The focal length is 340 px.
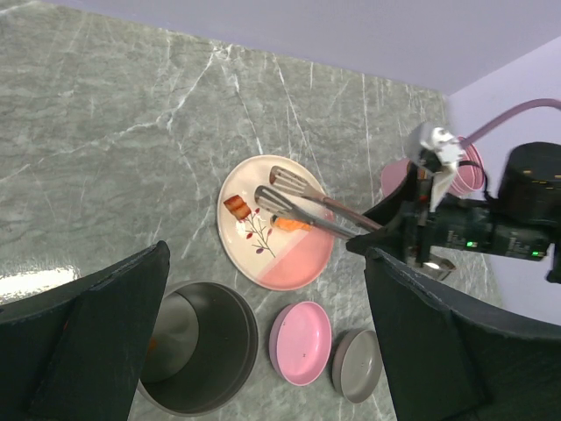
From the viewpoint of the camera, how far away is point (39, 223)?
362mm

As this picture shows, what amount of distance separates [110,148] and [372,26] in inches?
19.60

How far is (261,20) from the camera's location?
542 mm

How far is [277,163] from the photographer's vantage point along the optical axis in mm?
550

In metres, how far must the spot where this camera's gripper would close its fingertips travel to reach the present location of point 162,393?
0.253

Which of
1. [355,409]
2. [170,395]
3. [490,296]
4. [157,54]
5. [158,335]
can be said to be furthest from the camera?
[490,296]

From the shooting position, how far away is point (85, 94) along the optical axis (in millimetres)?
418

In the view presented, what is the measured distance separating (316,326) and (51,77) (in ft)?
1.574

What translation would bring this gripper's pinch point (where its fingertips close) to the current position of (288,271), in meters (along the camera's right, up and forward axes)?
(0.020, -0.070, 0.366)

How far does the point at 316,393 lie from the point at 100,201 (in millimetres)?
399

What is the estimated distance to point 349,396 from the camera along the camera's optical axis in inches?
20.74

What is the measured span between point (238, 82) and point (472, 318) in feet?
1.800

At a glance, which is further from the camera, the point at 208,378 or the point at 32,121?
the point at 32,121

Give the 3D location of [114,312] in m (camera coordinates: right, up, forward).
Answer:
(-0.049, -0.030, 0.102)

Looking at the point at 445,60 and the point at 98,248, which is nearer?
the point at 98,248

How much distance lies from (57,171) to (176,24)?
11.02 inches

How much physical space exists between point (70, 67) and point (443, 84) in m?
0.866

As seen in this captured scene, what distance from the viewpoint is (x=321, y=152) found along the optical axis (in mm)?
625

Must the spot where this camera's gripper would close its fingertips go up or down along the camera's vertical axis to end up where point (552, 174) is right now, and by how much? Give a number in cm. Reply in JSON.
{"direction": "up", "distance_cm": 5.0}

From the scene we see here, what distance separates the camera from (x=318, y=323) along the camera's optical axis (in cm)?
51.8

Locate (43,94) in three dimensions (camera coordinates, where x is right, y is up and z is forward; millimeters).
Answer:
(-273, 137, 392)

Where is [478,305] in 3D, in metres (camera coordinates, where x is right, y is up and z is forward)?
(0.049, -0.023, 0.084)

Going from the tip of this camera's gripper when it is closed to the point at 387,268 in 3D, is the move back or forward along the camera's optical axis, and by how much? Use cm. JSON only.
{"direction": "back", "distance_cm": 3.1}

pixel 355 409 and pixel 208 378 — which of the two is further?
pixel 355 409

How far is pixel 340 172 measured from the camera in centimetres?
64.1

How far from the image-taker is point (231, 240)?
47.5 centimetres

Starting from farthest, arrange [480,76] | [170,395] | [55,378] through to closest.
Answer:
[480,76] > [170,395] > [55,378]
